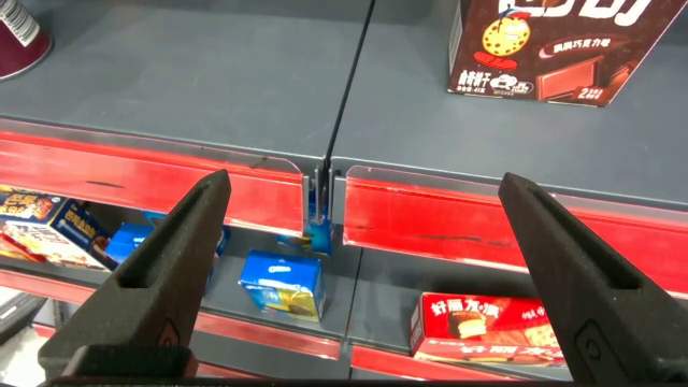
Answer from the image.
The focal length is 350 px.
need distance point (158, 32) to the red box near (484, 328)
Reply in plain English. It comes to 0.451 m.
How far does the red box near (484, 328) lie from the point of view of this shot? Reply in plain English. Around 0.424 m.
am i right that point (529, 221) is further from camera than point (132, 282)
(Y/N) Y.
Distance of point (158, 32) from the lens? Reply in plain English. It's 0.264 m away.
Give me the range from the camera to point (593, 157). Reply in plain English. Roughly 0.182 m from the viewpoint.
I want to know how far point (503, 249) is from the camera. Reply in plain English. 0.184 m.
